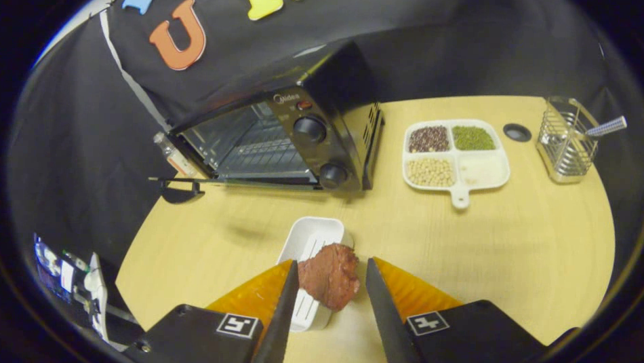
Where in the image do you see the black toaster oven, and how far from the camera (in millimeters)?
(293, 133), 233 millimeters

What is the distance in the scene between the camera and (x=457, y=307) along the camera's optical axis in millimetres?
63

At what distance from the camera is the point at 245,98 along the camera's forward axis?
0.223m

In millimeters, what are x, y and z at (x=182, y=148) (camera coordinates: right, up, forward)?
(-278, 73, 365)

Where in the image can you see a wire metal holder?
(564, 142)

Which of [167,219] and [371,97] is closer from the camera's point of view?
[371,97]

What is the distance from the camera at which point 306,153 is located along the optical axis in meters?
0.265

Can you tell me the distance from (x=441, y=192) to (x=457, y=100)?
0.923 ft

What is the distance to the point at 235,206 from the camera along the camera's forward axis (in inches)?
16.41

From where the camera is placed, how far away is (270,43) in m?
0.488

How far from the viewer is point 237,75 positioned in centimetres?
59.6

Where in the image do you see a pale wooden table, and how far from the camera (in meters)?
(503, 254), 0.173 meters

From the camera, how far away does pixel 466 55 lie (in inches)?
14.09

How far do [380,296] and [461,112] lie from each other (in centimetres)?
42.0

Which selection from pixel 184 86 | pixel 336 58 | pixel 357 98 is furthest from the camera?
pixel 184 86

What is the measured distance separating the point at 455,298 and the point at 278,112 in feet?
1.002

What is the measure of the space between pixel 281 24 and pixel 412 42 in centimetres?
34.9

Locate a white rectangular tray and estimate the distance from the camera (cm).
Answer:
[309,248], 27.4 cm

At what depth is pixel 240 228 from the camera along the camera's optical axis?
0.369m

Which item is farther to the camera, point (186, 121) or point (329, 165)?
point (186, 121)

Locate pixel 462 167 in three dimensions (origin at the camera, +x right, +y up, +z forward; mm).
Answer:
(201, 21, 266)
